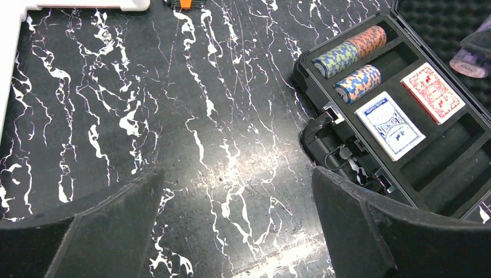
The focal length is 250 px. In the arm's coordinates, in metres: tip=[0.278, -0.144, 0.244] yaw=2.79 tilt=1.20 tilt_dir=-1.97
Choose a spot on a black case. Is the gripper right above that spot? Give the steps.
Black case: pixel (437, 179)
Spot straight below the gripper: (217, 202)
Error right in the picture: about 0.322 m
Error up in the picture: about 0.033 m
Picture right, in the arm's axes = (cos(yaw), sin(yaw)) = (cos(2.79), sin(2.79)) = (-0.939, 0.344)
Picture up, in the arm's axes = (-sin(yaw), cos(yaw)) = (-0.344, -0.939)
Move = error right * picture right + error up * picture up = 0.322 * (-0.939, 0.344) + 0.033 * (-0.344, -0.939) = (-0.314, 0.080) m
Target = tip + move = (0.278, -0.144) + (-0.314, 0.080) = (-0.036, -0.064) m
Length of the move = sqrt((-0.314)^2 + 0.080^2) = 0.324 m
Lined up (within 0.02 m)? 0.324 >= 0.02, so no
